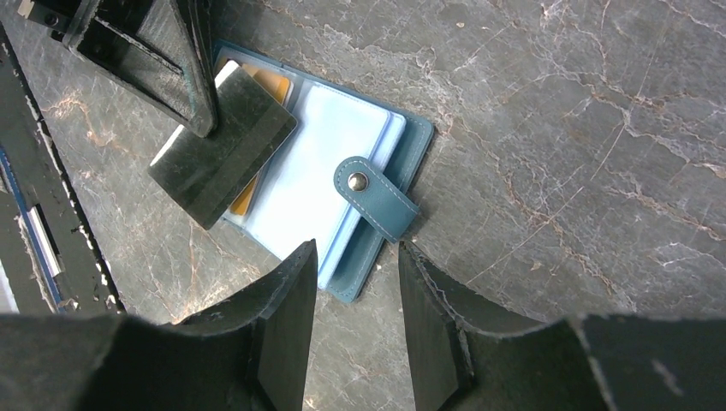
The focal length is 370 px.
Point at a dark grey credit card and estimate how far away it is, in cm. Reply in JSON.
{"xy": [223, 158], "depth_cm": 21.0}
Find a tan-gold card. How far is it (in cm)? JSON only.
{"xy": [267, 82], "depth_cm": 21.5}
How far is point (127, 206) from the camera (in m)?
0.279
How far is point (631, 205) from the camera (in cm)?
15.2
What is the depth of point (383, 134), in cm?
17.9
